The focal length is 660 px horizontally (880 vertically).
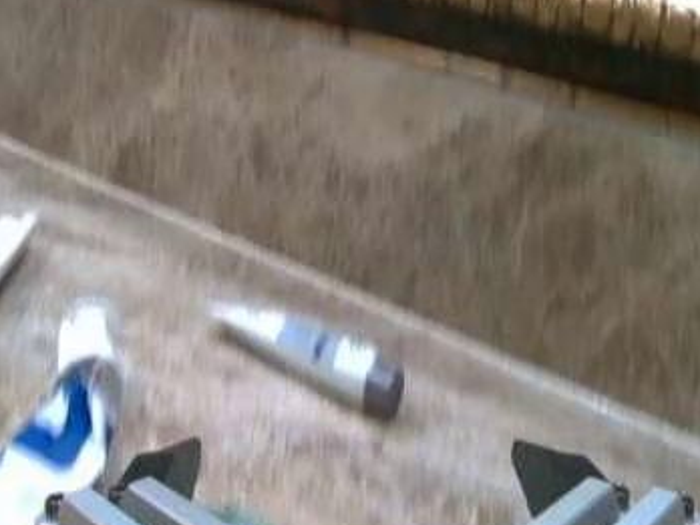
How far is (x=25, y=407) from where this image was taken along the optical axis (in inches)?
11.62

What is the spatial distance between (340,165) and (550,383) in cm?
16.9

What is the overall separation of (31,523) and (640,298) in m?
0.316

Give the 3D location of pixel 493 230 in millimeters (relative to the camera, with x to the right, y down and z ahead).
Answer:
(87, -15, 404)

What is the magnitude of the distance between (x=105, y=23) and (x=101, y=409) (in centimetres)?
31.7

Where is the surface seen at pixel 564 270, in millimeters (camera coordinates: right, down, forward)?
(124, 4, 389)

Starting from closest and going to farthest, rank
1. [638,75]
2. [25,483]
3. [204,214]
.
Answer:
[25,483]
[638,75]
[204,214]

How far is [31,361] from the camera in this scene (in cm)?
32.5

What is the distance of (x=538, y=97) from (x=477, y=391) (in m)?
0.131

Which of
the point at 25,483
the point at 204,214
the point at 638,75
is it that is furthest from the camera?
the point at 204,214

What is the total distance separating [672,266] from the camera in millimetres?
363

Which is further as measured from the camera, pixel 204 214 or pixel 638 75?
pixel 204 214

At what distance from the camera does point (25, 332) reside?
344 millimetres

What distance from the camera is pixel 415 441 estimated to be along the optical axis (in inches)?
13.00

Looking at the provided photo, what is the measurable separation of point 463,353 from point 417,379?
0.050 m

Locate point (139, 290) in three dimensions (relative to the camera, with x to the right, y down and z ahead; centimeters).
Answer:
(-13.3, 1.4, 40.7)

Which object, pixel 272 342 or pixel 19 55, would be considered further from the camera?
pixel 19 55

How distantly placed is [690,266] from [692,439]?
0.074 m

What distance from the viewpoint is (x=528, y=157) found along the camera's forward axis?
1.274 ft

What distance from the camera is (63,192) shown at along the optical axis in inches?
20.21

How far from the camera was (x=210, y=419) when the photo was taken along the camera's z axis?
31.4 cm

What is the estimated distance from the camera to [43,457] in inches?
9.90

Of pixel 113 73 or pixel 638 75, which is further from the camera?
pixel 113 73
